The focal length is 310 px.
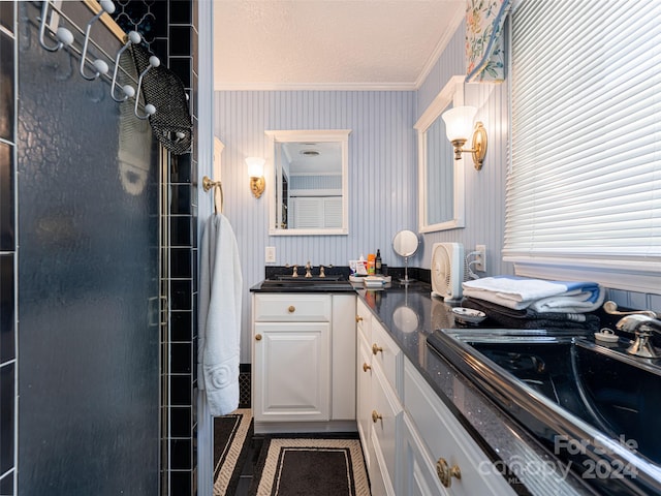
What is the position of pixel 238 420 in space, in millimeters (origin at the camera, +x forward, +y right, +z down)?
(2221, -668, 1243)

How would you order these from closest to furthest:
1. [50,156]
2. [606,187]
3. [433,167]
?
[50,156], [606,187], [433,167]

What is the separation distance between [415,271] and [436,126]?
110 centimetres

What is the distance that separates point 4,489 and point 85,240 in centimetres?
48

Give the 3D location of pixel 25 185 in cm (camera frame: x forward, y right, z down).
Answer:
(57, -57, -12)

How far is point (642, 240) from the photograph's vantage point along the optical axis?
77 cm

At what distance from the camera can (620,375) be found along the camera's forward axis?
67cm

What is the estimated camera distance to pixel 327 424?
203cm

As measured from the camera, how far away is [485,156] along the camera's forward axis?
1543 millimetres

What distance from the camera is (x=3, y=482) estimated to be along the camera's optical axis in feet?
1.66

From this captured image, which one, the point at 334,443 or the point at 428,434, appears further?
the point at 334,443

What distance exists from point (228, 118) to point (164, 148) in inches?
66.0

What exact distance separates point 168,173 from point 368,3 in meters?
1.50

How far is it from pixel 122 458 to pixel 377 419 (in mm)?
891

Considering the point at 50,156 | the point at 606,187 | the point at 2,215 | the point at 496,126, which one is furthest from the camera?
the point at 496,126

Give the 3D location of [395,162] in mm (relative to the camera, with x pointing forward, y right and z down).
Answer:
(2588, 544, -718)

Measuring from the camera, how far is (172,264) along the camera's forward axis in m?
1.14

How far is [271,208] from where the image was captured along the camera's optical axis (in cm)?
255

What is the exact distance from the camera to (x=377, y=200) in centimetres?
258

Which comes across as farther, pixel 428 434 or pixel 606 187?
pixel 606 187

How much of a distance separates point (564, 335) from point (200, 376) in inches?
47.6

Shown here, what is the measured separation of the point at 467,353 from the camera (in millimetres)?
674

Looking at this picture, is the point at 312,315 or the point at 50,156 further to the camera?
the point at 312,315
